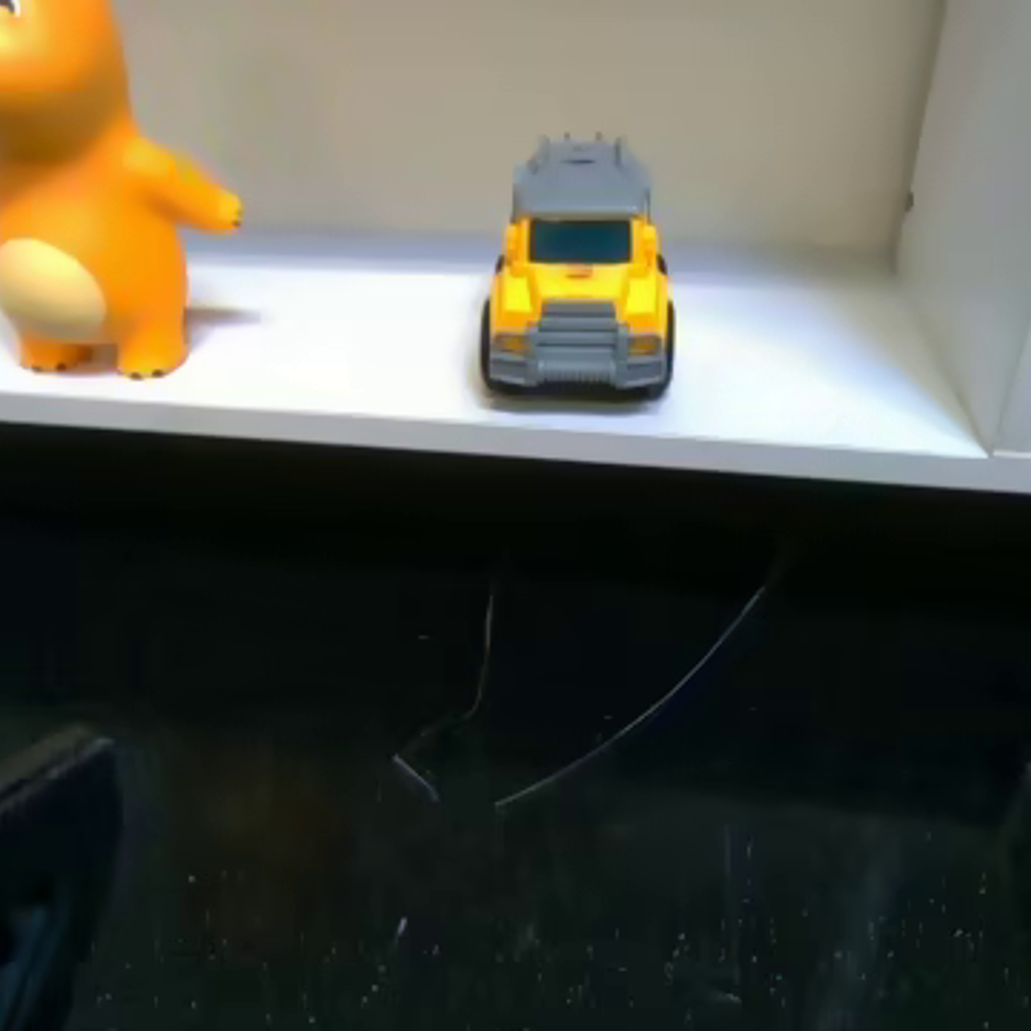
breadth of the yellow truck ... 2.1 inches
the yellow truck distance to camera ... 11.3 inches
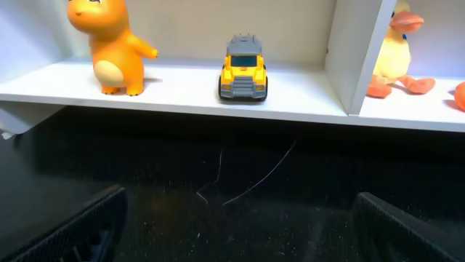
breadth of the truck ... 2.0 inches
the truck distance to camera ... 11.2 inches
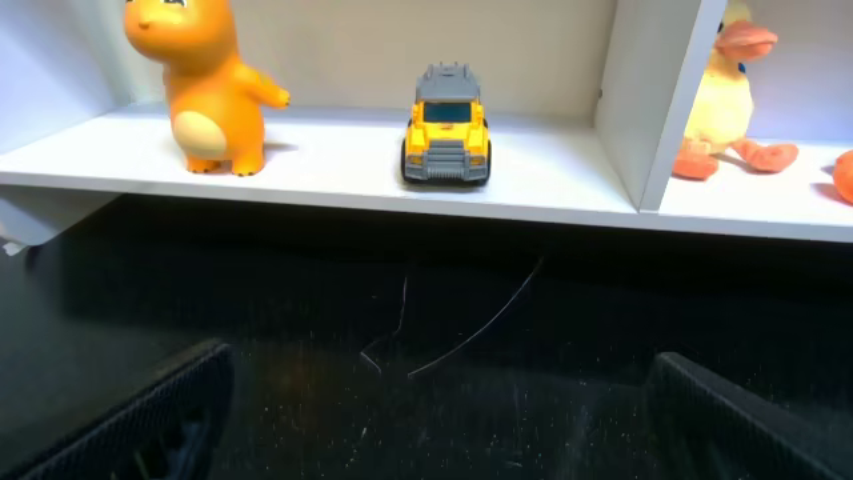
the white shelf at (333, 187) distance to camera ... 12.3 inches
